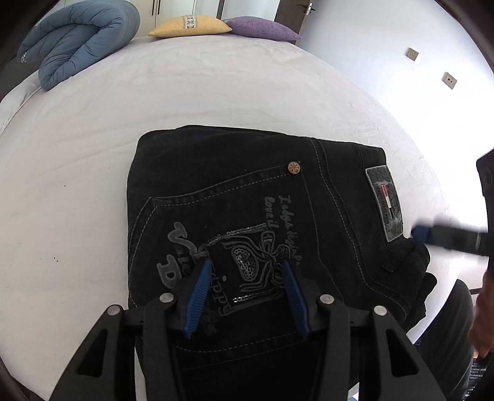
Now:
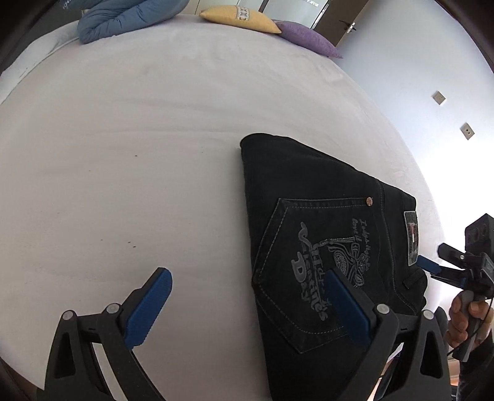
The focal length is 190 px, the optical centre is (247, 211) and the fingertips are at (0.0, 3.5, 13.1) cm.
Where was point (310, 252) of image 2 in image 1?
[192, 255]
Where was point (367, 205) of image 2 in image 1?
[291, 173]
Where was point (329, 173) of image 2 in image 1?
[225, 150]
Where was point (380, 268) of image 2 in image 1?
[325, 257]
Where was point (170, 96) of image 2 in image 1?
[98, 124]
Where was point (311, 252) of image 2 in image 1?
[195, 255]
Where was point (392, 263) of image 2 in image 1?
[352, 245]
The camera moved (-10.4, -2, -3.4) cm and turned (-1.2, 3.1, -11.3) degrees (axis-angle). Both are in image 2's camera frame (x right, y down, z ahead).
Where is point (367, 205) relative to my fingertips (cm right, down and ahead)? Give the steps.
Match in image 1: (291, 173)
Lens distortion: too large to triangulate
Depth ≈ 19.1 cm
Right of the camera ≈ 14.1 cm
Down from the camera ≈ -0.8 cm
Offset = (right, down, depth) - fingertips = (14.1, -0.8, 19.1) - (0.0, 3.5, 13.1) = (14.1, -4.3, 6.0) cm
Between the fingers? no
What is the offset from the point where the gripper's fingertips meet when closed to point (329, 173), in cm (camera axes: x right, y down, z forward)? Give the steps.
Match in image 1: (225, 150)
Lens distortion: too large to triangulate
Depth ≈ 19.0 cm
Right of the camera ≈ 8.9 cm
Down from the camera ≈ -4.1 cm
Offset = (right, down, depth) - fingertips = (8.9, -4.1, 19.0) - (0.0, 3.5, 13.1) = (8.9, -7.6, 5.9) cm
Between the fingers? no
